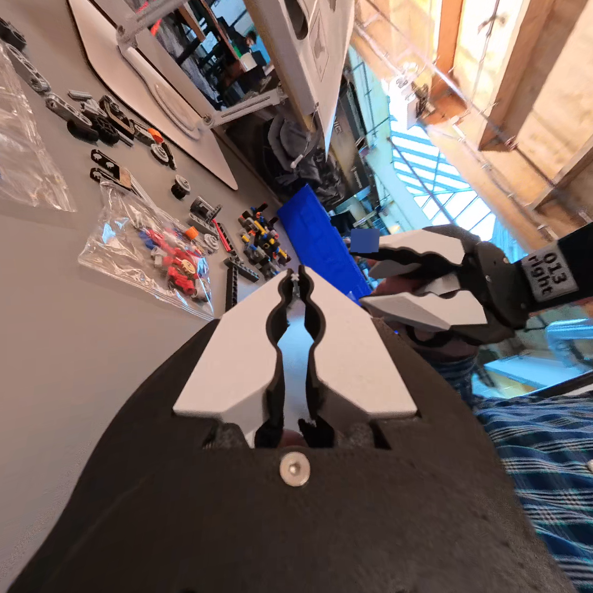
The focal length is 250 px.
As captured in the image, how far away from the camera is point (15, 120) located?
0.128 m

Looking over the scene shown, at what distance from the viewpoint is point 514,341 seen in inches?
193.62

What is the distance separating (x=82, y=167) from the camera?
0.162m

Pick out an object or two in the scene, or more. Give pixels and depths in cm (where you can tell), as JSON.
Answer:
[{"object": "thin grey axle", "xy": [295, 282], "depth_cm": 12.7}, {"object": "table", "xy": [48, 321], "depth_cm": 10.5}, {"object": "small multicoloured sub-assembly", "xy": [261, 242]}]

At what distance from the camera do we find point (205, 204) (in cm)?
25.4

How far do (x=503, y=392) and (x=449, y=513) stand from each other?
599.5 centimetres

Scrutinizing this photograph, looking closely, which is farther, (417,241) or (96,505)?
(417,241)

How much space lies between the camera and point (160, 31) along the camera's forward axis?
12.197ft

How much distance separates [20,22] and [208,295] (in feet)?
0.771

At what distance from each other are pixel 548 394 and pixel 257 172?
89.6 centimetres

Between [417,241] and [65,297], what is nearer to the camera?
[65,297]

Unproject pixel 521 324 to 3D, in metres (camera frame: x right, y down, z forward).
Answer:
(0.174, 0.021, 0.192)

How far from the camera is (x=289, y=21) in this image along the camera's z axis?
0.268 m

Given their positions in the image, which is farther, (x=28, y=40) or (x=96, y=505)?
(x=28, y=40)

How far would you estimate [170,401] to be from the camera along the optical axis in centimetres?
6.6

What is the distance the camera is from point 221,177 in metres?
0.387

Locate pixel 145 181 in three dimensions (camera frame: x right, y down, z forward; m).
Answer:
(-0.130, -0.099, 0.214)

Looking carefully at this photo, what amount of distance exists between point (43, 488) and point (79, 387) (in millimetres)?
34
